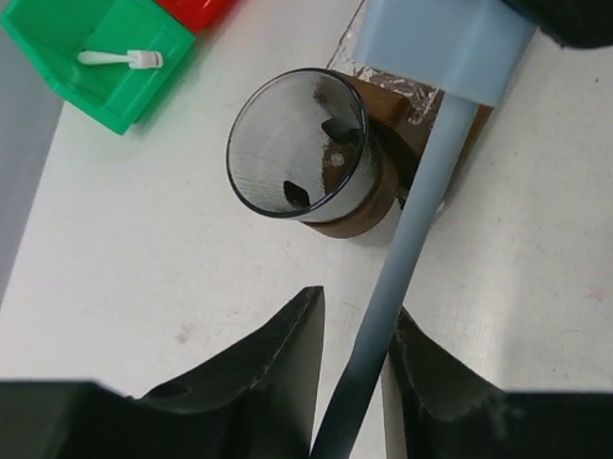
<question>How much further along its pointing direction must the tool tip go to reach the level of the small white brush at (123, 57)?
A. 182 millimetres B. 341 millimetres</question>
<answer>B</answer>
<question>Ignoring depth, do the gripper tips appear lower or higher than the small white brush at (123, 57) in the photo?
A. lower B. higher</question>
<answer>A</answer>
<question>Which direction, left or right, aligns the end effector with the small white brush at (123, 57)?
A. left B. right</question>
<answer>A</answer>
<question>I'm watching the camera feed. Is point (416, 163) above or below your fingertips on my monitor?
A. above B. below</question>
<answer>A</answer>
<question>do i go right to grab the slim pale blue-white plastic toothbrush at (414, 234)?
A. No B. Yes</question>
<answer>B</answer>
